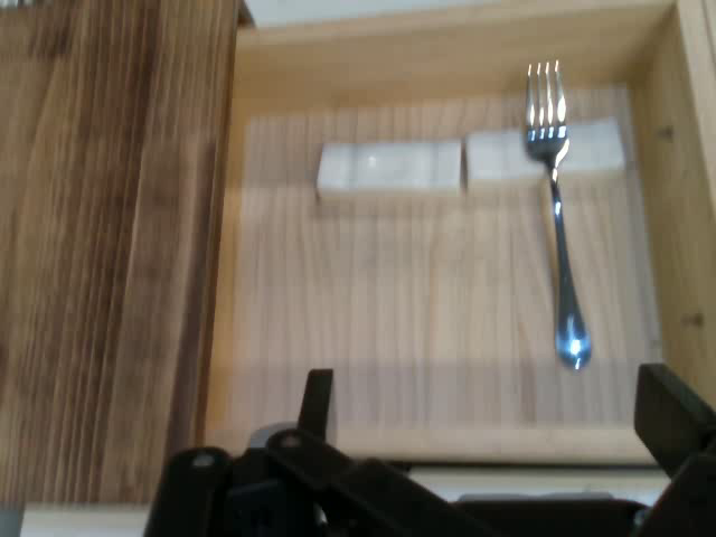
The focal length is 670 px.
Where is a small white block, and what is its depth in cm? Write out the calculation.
Location: (408, 168)
Edge pixels: (319, 167), (460, 167)
Apparent size = 460 - 319 = 141 px
Physical size ≈ 10.3 cm
Distance from the camera = focal length * physical size / apparent size = 670 * 10.3 / 141 = 48.9 cm
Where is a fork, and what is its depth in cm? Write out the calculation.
Location: (545, 131)
Edge pixels: (539, 64), (571, 367)
Apparent size = sqrt((571 - 539)^2 + (367 - 64)^2) = 305 px
Physical size ≈ 21.6 cm
Distance from the camera = focal length * physical size / apparent size = 670 * 21.6 / 305 = 47.4 cm
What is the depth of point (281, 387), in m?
0.474
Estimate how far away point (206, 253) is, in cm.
39.3
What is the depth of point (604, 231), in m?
0.468
